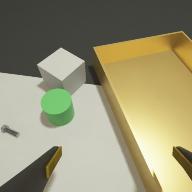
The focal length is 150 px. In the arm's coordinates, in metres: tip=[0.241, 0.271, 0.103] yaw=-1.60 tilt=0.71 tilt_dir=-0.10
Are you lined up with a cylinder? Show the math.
Cylinder: pixel (58, 107)
Going straight down, the gripper lands at: (109, 165)
Error right in the image ~ -0.070 m
Error up in the image ~ 0.063 m
Image right, in the arm's axes = (cos(yaw), sin(yaw)) = (cos(-1.60), sin(-1.60)) = (-0.029, -1.000)
Image up, in the arm's axes = (-sin(yaw), cos(yaw)) = (1.000, -0.029)
Move = error right * image right + error up * image up = -0.070 * (-0.029, -1.000) + 0.063 * (1.000, -0.029) = (0.065, 0.068) m
Target = tip + move = (0.241, 0.271) + (0.065, 0.068) = (0.306, 0.339) m
Length of the move = sqrt(0.065**2 + 0.068**2) = 0.094 m
Lined up (within 0.02 m)? 0.094 >= 0.02, so no
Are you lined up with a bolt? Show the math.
Bolt: pixel (9, 130)
Going straight down, the gripper lands at: (109, 165)
Error right in the image ~ -0.137 m
Error up in the image ~ 0.041 m
Image right, in the arm's axes = (cos(yaw), sin(yaw)) = (cos(-1.60), sin(-1.60)) = (-0.029, -1.000)
Image up, in the arm's axes = (-sin(yaw), cos(yaw)) = (1.000, -0.029)
Move = error right * image right + error up * image up = -0.137 * (-0.029, -1.000) + 0.041 * (1.000, -0.029) = (0.045, 0.136) m
Target = tip + move = (0.241, 0.271) + (0.045, 0.136) = (0.286, 0.407) m
Length of the move = sqrt(0.045**2 + 0.136**2) = 0.143 m
Lined up (within 0.02 m)? 0.143 >= 0.02, so no
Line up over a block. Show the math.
Block: pixel (63, 71)
Going straight down, the gripper lands at: (109, 165)
Error right in the image ~ -0.068 m
Error up in the image ~ 0.115 m
Image right, in the arm's axes = (cos(yaw), sin(yaw)) = (cos(-1.60), sin(-1.60)) = (-0.029, -1.000)
Image up, in the arm's axes = (-sin(yaw), cos(yaw)) = (1.000, -0.029)
Move = error right * image right + error up * image up = -0.068 * (-0.029, -1.000) + 0.115 * (1.000, -0.029) = (0.117, 0.065) m
Target = tip + move = (0.241, 0.271) + (0.117, 0.065) = (0.358, 0.336) m
Length of the move = sqrt(0.117**2 + 0.065**2) = 0.134 m
Lined up before the move (within 0.02 m)? 0.134 >= 0.02, so no
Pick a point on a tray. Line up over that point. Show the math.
Tray: pixel (183, 113)
Going straight down, the gripper lands at: (109, 165)
Error right in the image ~ 0.119 m
Error up in the image ~ 0.079 m
Image right, in the arm's axes = (cos(yaw), sin(yaw)) = (cos(-1.60), sin(-1.60)) = (-0.029, -1.000)
Image up, in the arm's axes = (-sin(yaw), cos(yaw)) = (1.000, -0.029)
Move = error right * image right + error up * image up = 0.119 * (-0.029, -1.000) + 0.079 * (1.000, -0.029) = (0.076, -0.121) m
Target = tip + move = (0.241, 0.271) + (0.076, -0.121) = (0.317, 0.150) m
Length of the move = sqrt(0.076**2 + (-0.121)**2) = 0.143 m
Lined up before the move (within 0.02 m)? 0.143 >= 0.02, so no
